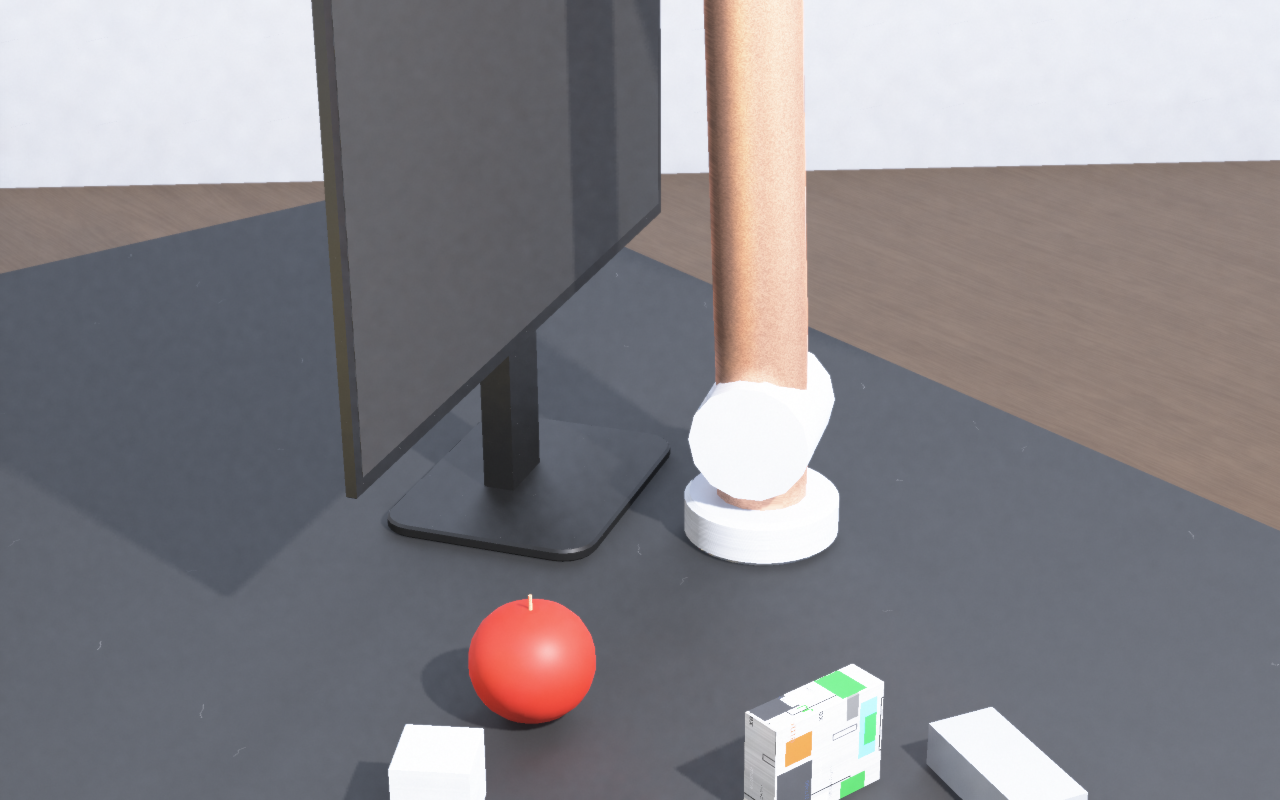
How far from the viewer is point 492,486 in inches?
64.30

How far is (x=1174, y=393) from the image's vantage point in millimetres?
3367

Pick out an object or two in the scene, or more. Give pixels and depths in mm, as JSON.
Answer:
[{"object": "box", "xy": [816, 739], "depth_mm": 1228}, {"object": "monitor", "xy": [483, 247], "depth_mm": 1481}]

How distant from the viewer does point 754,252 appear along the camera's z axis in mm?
1458

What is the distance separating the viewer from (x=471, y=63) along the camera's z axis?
1.418 metres

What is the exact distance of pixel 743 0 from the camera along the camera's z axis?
1.389m

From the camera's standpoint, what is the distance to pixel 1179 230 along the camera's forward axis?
409.7cm

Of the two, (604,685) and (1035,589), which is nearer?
(604,685)

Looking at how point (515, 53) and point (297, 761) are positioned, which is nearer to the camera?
point (297, 761)

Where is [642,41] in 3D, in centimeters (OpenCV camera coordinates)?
(0.2, -30.2, 174.9)

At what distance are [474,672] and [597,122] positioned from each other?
0.534 metres

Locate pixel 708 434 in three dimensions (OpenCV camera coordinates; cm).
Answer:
(5.0, 2.5, 150.9)

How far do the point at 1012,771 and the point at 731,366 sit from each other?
395 mm

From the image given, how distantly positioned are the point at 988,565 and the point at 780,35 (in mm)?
423

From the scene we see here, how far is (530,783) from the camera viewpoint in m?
1.279

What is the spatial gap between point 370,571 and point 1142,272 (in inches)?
103.86

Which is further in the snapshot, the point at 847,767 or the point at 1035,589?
the point at 1035,589

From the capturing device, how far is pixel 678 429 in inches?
69.12
